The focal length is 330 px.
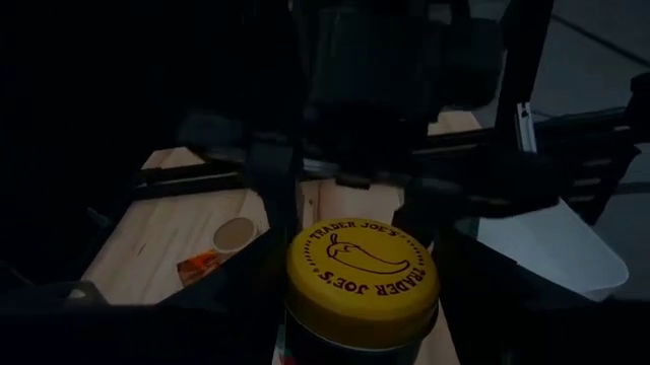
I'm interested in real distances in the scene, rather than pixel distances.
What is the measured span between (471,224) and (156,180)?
61.7 centimetres

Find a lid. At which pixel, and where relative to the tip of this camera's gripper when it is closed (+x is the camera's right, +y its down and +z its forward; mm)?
(361, 268), offset (-1, 3, -21)

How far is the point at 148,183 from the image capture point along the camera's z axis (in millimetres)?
695

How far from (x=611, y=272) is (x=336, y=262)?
374 millimetres

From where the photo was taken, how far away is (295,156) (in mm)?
168

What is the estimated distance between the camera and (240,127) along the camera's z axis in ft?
0.535

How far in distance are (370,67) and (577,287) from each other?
0.377 meters

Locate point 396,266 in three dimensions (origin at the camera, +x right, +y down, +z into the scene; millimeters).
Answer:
(19, 22, 90)

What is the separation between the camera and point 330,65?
0.388 ft

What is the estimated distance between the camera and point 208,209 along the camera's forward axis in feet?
2.017

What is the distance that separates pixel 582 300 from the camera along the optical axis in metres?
0.061

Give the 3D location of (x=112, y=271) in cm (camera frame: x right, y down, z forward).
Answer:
(-35.3, 14.1, 53.5)

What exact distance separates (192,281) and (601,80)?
2.772m

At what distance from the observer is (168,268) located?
1.704ft

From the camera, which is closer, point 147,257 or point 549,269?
point 549,269

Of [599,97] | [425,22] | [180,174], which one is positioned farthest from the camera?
[599,97]

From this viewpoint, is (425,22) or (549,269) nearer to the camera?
(425,22)

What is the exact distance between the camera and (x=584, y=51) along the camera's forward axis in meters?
2.548
